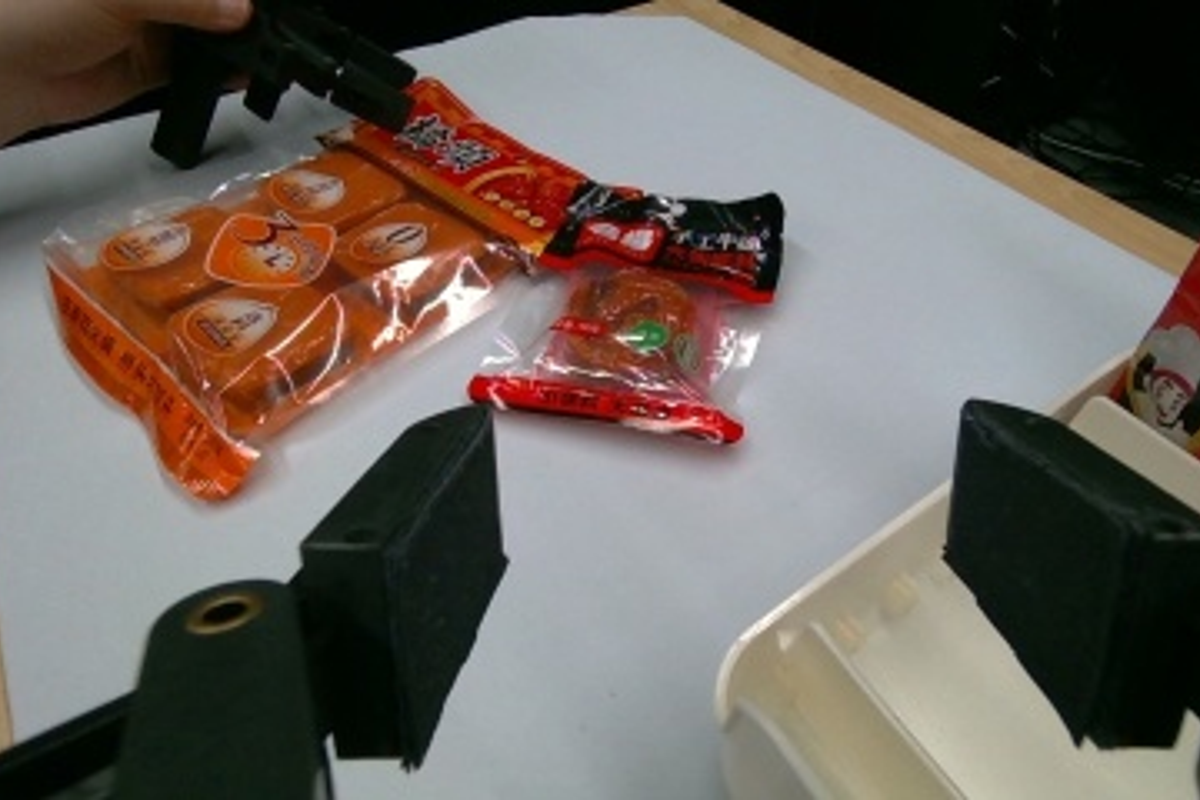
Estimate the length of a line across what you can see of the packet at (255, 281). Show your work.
True size ≈ 17.2 cm
Edge pixels: (103, 392), (399, 177)
Apparent size = √((399 − 103)² + (392 − 177)²) = 366 px
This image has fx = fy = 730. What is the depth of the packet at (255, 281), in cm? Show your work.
Distance from the camera = focal length × true size ÷ apparent size = 730 × 17.2 ÷ 366 = 34.3 cm
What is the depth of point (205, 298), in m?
0.311
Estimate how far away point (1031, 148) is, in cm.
173.3
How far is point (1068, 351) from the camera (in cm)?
33.6
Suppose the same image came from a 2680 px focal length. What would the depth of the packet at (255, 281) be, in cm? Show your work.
Distance from the camera = focal length × true size ÷ apparent size = 2680 × 17.2 ÷ 366 = 125.9 cm
